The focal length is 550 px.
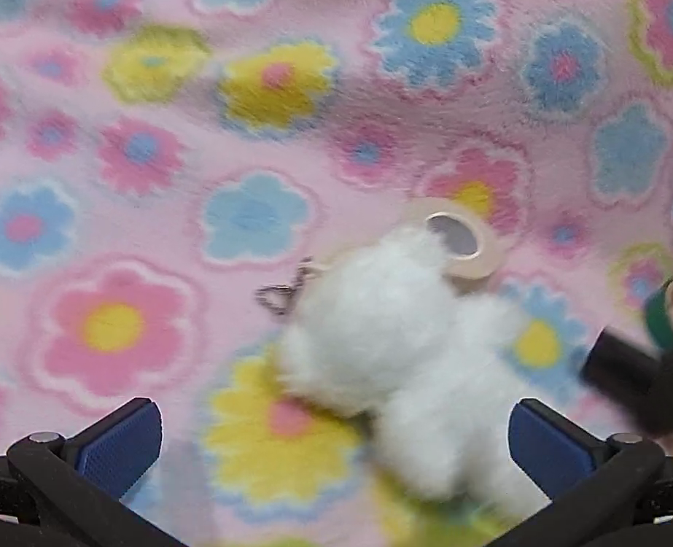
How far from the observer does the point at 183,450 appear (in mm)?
155

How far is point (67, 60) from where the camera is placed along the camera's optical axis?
9.41 inches

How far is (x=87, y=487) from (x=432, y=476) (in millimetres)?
108

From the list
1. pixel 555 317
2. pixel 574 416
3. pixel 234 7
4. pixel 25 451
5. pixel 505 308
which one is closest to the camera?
pixel 25 451

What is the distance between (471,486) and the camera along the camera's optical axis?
0.516 ft

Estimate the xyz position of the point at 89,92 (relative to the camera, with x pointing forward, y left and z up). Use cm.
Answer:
(23.4, 11.9, 8.7)

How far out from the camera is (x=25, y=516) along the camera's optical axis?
0.267 feet

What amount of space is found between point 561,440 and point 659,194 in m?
0.21

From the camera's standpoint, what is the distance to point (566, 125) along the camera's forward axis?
25.2 cm

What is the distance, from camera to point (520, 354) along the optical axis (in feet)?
0.73

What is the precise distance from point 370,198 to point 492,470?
0.14 m

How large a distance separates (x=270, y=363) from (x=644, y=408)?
15.5 cm

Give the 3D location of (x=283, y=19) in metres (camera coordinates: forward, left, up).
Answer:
(0.267, 0.028, 0.135)

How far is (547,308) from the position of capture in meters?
0.24

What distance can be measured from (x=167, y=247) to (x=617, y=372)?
0.631 feet

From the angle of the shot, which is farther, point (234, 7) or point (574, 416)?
point (234, 7)

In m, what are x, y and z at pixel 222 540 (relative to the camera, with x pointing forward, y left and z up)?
(0.139, 0.032, -0.076)

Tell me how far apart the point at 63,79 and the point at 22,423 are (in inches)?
6.75

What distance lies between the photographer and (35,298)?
17.3 centimetres

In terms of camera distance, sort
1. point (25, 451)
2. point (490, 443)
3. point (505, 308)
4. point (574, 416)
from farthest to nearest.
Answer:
point (574, 416)
point (505, 308)
point (490, 443)
point (25, 451)

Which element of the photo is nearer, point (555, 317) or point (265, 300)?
point (265, 300)

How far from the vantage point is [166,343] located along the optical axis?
181mm

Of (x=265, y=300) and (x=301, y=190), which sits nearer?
(x=265, y=300)
